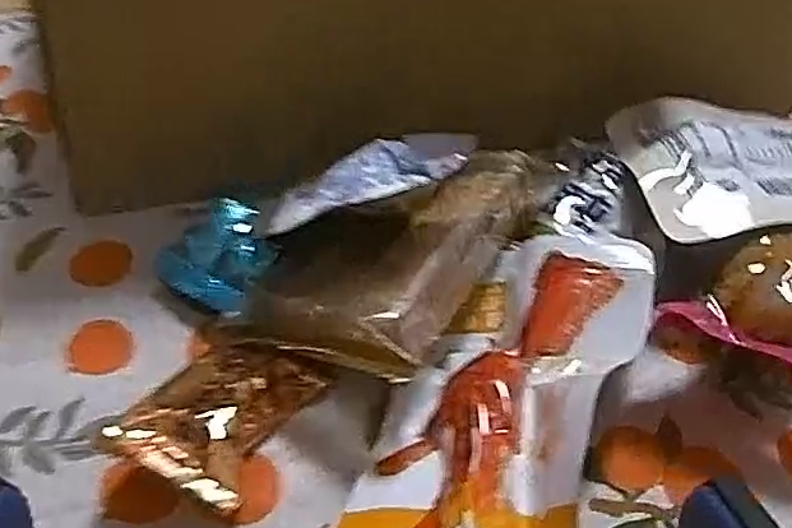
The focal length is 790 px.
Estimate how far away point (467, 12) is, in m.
0.238
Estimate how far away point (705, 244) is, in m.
0.211
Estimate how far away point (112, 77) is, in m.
0.221
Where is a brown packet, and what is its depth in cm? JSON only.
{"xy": [381, 293], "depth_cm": 18.7}
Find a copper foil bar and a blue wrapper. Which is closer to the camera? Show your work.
Copper foil bar: pixel (216, 421), depth ~ 17.5 cm
Blue wrapper: pixel (216, 255), depth ~ 21.9 cm
Comparison: 17.5 < 21.9
Closer to the camera: copper foil bar
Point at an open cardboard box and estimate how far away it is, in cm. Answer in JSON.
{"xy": [432, 13], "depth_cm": 23.5}
